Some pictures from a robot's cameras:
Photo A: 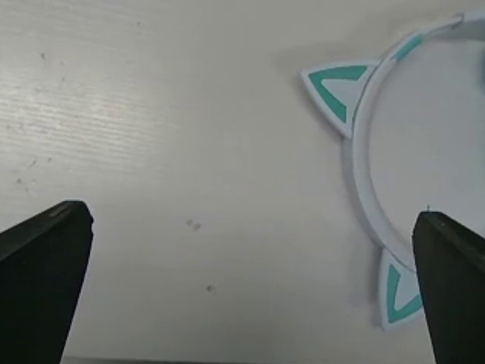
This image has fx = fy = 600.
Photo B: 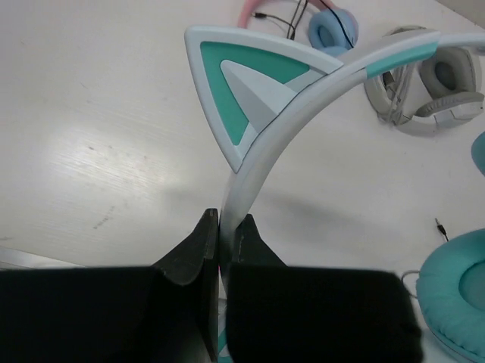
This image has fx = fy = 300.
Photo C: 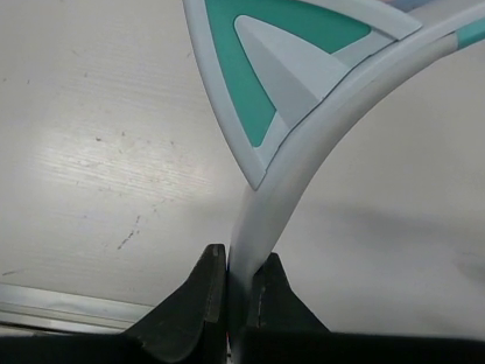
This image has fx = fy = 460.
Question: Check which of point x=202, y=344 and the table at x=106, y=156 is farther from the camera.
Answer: the table at x=106, y=156

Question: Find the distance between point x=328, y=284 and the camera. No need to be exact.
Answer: 0.50 m

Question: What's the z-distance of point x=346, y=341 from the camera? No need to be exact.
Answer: 0.03 m

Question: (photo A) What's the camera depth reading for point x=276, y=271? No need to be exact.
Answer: 0.38 m

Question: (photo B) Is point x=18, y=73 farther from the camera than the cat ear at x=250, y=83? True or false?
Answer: true

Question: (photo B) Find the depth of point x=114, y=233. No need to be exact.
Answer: 0.43 m

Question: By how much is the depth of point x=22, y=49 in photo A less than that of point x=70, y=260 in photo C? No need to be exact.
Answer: 0.12 m

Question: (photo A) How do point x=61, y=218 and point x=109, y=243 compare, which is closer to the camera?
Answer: point x=61, y=218

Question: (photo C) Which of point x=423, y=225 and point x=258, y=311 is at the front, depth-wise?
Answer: point x=258, y=311

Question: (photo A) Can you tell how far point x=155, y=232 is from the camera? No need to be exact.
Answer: 0.36 m

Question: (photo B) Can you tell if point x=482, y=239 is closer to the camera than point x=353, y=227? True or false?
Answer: true

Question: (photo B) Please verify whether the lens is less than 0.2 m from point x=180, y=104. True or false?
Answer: false

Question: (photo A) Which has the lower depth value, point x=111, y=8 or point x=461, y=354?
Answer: point x=461, y=354

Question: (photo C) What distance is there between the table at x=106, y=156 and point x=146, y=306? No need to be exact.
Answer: 0.16 m

